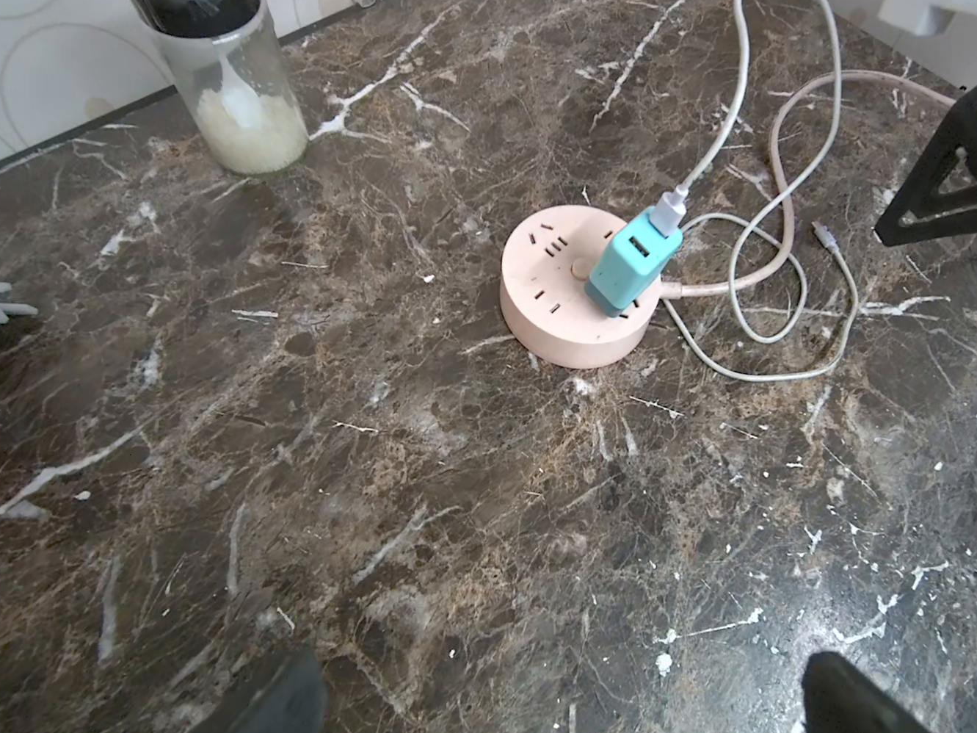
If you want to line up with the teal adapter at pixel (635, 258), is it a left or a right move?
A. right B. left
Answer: A. right
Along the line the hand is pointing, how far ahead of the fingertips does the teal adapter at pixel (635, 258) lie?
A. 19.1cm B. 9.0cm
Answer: A. 19.1cm
